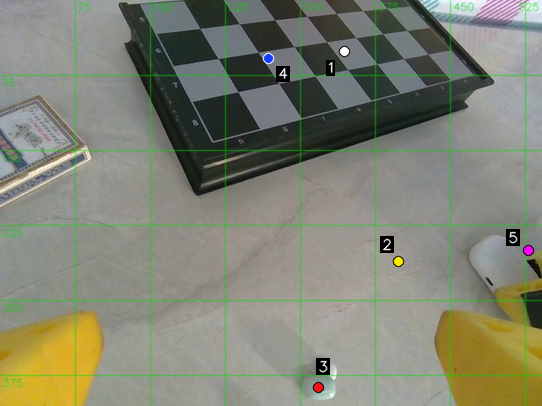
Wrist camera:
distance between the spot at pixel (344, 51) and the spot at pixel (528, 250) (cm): 27
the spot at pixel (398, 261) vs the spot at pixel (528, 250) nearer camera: spot at pixel (398, 261)
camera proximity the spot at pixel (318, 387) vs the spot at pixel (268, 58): spot at pixel (318, 387)
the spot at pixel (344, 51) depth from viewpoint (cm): 33
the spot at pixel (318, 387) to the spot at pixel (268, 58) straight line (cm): 27
